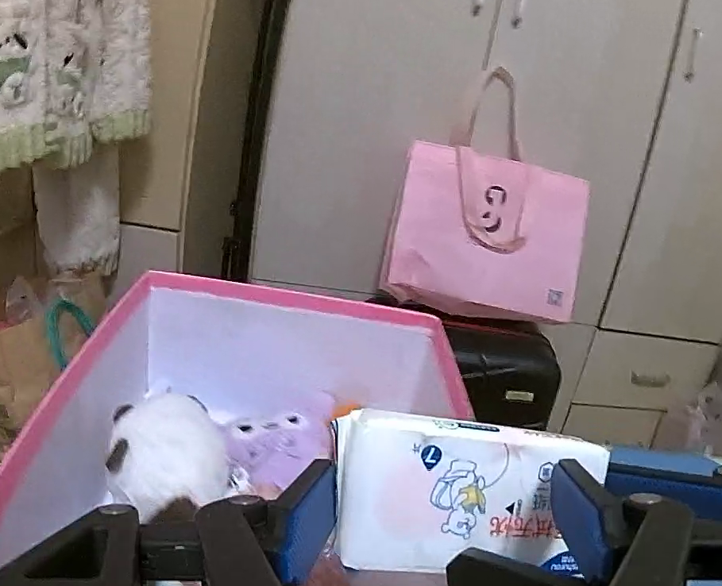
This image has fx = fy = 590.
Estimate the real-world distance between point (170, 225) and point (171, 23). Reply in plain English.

The actual distance between point (170, 225) and point (171, 23) is close to 406 millimeters.

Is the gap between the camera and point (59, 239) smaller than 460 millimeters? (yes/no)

no

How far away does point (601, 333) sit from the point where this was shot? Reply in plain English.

The distance between the camera and point (601, 333) comes out to 1151 millimeters.

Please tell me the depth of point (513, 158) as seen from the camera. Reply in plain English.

The distance between the camera and point (513, 158) comes out to 1006 millimeters.

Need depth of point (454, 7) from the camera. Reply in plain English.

The z-distance from the camera to point (454, 7) is 917 millimeters.

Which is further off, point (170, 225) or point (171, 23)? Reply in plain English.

Of point (170, 225) and point (171, 23), the one sitting further away is point (170, 225).

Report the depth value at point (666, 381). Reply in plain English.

The range from the camera to point (666, 381) is 1203 millimeters.

